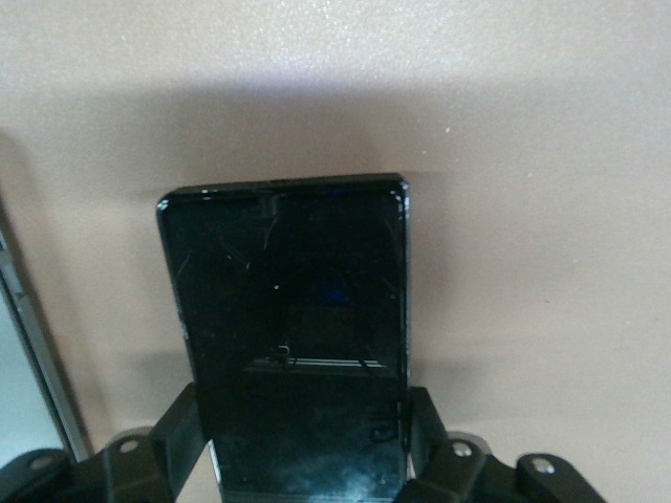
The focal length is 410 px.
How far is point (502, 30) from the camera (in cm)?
10.7
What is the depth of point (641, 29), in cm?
10.7
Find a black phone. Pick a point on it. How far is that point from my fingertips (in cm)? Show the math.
Where the fingertips would meet: at (311, 400), depth: about 16.4 cm
Black phone: at (287, 267), depth: about 11.8 cm
Ahead = object depth - fingertip depth = 11.8 - 16.4 = -4.6 cm
Right of the fingertips: about -0.4 cm
Down from the fingertips: about -5.6 cm
Straight-line distance = sqrt(ahead^2 + right^2 + down^2) = sqrt((-4.6)^2 + (-0.4)^2 + (-5.6)^2) = 7.3 cm
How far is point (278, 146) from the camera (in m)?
0.118
